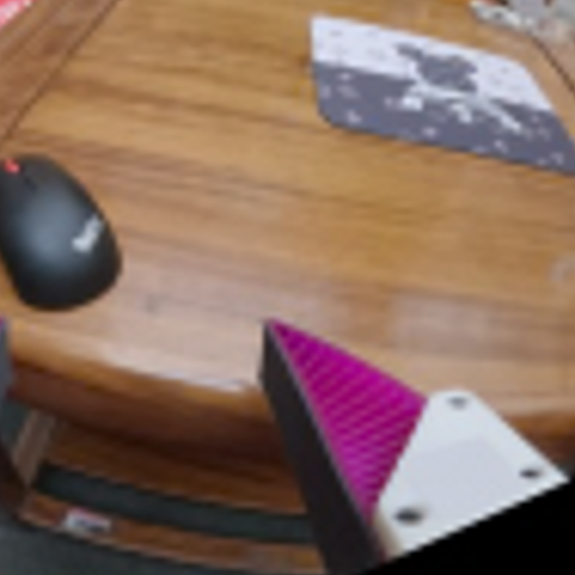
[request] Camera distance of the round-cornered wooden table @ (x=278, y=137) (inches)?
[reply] 13.8
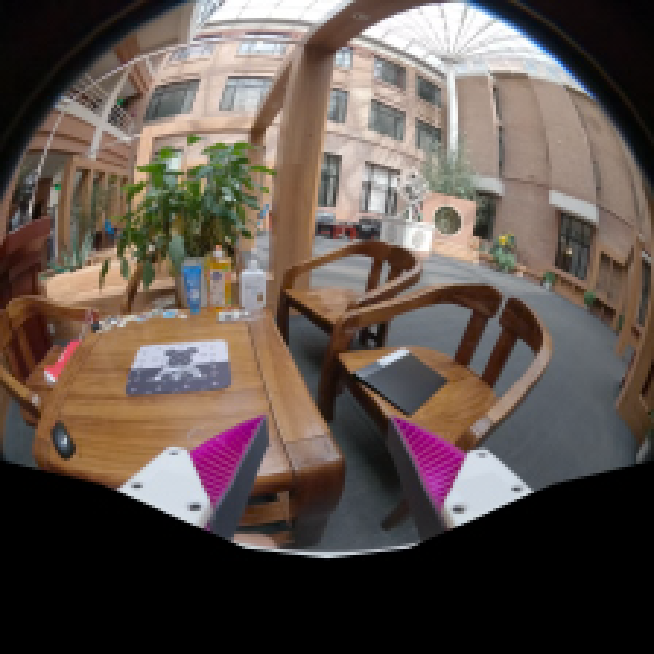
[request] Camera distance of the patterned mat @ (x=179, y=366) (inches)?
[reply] 20.3
